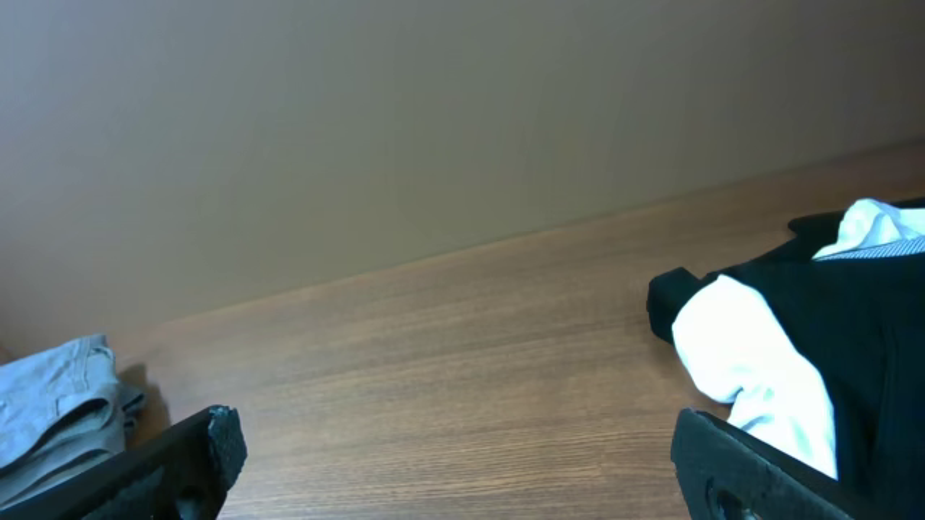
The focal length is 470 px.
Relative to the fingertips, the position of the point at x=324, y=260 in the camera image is higher.
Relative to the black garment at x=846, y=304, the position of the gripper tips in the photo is lower.
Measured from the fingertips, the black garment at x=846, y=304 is 13.8 inches away.
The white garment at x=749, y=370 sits 10.3 inches from the gripper's fingertips.
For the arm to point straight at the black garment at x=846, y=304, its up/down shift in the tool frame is 3.6 inches down.
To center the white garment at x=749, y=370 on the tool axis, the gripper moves 6.9 inches to the right and 4.3 inches down.
